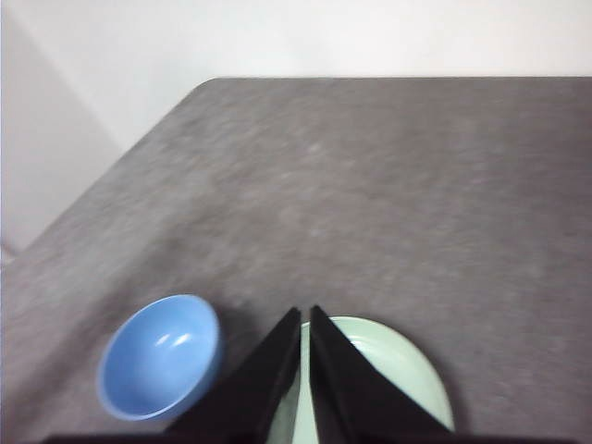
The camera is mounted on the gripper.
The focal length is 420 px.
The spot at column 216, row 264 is 0 cm above the table.
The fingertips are 29 cm off the table.
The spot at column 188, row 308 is 4 cm above the table.
